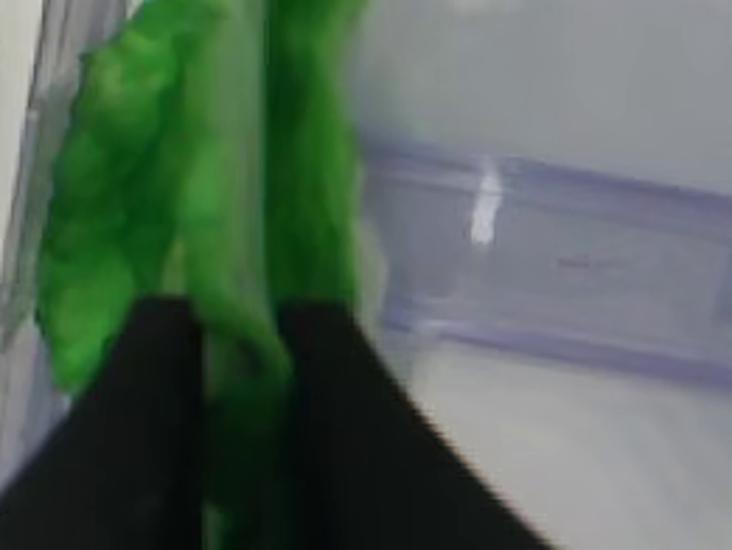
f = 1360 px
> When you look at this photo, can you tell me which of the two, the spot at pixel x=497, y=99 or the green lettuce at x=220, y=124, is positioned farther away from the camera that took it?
The spot at pixel x=497, y=99.
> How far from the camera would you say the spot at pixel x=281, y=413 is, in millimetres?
Approx. 107 millimetres.
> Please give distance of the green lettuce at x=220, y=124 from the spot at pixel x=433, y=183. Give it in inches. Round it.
Approx. 5 inches.
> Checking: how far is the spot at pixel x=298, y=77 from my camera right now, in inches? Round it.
Approx. 6 inches.
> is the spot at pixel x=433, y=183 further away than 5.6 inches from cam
Yes.
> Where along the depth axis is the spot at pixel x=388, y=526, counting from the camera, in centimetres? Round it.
Approx. 8 centimetres.
